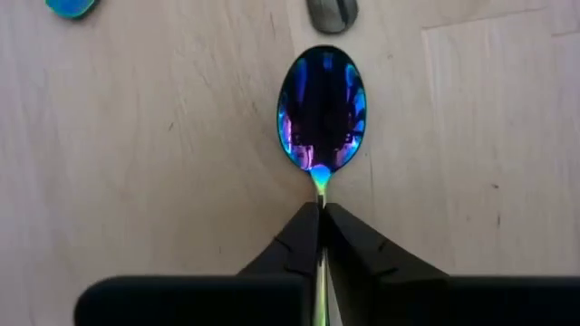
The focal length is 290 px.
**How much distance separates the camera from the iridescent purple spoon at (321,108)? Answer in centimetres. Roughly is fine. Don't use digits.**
Eight centimetres.

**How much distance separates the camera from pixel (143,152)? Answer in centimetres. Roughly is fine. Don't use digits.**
Eight centimetres.

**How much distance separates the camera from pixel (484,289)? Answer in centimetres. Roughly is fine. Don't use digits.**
Three centimetres.

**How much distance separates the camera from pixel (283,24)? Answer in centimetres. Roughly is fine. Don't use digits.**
Eight centimetres.

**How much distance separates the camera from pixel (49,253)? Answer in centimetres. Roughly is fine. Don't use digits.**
Nine centimetres.

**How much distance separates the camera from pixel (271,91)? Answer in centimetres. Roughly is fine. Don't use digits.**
Eight centimetres.

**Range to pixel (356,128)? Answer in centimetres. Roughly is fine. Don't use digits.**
Eight centimetres.

